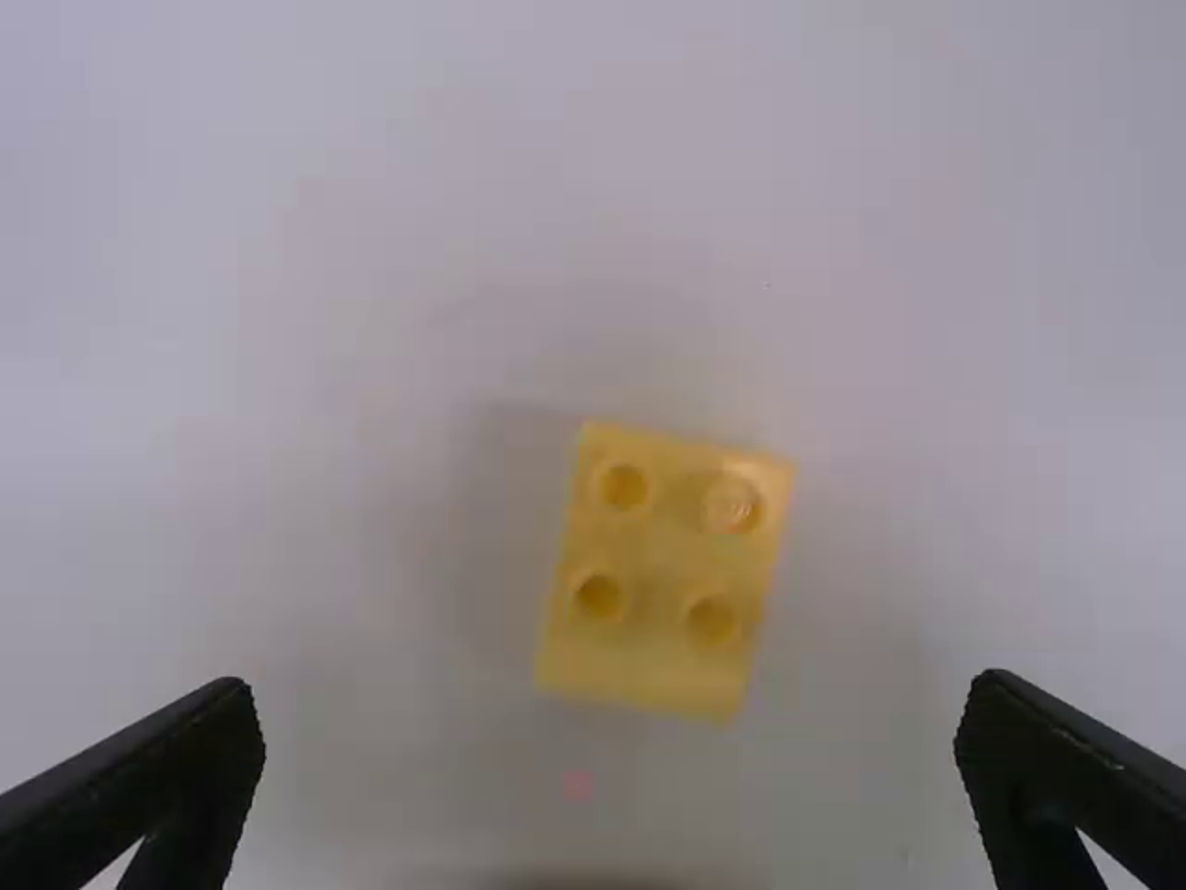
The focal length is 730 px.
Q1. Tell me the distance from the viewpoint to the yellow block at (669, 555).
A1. Around 10.5 centimetres

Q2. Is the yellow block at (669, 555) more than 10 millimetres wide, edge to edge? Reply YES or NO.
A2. YES

